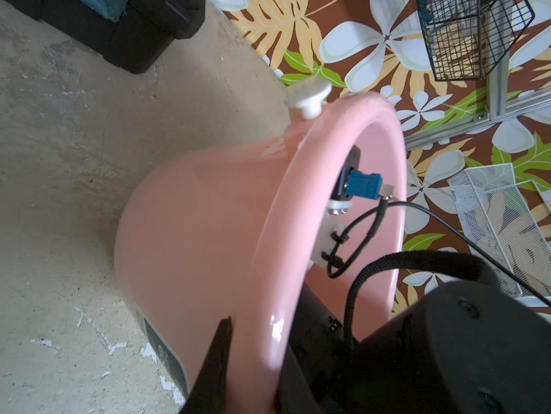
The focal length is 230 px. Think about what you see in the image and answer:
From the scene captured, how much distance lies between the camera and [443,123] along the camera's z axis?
761 mm

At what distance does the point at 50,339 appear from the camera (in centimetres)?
16.8

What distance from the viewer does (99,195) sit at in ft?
0.697

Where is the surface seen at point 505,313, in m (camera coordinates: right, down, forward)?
(0.079, 0.034, 0.090)

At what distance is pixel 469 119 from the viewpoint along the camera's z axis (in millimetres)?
727

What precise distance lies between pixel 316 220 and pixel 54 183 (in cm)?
24.1

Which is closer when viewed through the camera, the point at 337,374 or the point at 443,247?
the point at 337,374

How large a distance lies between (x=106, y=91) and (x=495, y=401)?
1.115ft

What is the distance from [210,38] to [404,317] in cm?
46.0

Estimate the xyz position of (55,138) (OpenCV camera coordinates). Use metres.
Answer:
(-0.202, -0.059, 0.192)

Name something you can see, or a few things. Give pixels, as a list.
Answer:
- label [162, 344]

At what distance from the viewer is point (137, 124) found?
25.6 cm

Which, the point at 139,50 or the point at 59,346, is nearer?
the point at 59,346

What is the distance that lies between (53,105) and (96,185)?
78 mm

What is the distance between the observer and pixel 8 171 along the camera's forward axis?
163mm

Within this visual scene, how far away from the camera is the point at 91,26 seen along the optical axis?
20.0 centimetres

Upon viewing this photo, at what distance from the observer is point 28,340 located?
0.158m

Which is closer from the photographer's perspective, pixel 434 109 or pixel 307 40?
pixel 307 40
